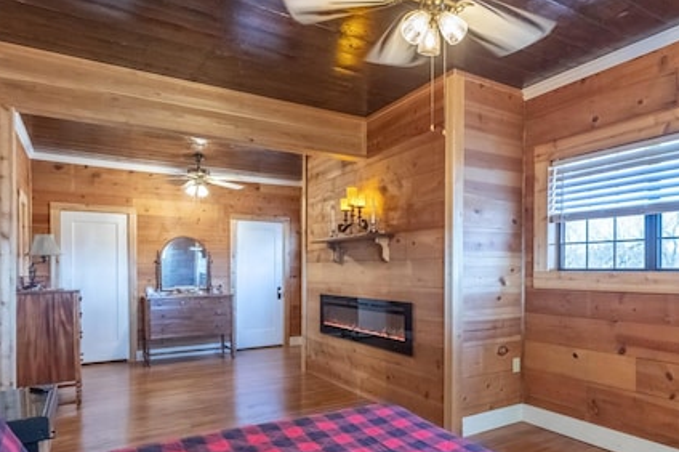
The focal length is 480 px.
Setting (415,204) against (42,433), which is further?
(415,204)

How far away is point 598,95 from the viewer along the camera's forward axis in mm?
3272

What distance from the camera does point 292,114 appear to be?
4284 millimetres

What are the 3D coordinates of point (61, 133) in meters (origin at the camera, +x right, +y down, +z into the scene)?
(-2.86, -0.93, 5.48)

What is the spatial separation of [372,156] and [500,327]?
1.94 meters

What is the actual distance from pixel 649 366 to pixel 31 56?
4451 mm

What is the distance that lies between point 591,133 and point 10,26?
3713mm

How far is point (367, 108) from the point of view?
4.37m

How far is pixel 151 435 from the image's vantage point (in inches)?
141

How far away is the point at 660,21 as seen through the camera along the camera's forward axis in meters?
2.73

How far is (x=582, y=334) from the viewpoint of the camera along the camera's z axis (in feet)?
10.6

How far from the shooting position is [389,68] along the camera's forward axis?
3.55 metres

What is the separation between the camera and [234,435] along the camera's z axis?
6.67 feet

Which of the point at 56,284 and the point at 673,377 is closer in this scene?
the point at 673,377

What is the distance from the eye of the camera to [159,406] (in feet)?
14.2

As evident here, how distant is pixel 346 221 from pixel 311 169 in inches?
46.7

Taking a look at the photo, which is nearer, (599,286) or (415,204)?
(599,286)

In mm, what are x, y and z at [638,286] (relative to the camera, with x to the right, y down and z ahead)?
(1932, 385, 2887)

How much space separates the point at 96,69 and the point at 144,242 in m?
3.59

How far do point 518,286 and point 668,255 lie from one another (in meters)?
1.13

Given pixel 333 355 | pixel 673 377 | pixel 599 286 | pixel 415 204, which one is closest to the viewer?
pixel 673 377

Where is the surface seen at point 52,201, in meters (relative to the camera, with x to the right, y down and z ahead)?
(-3.48, -0.27, 6.37)

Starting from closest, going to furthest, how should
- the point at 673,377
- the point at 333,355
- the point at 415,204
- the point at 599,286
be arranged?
the point at 673,377 → the point at 599,286 → the point at 415,204 → the point at 333,355
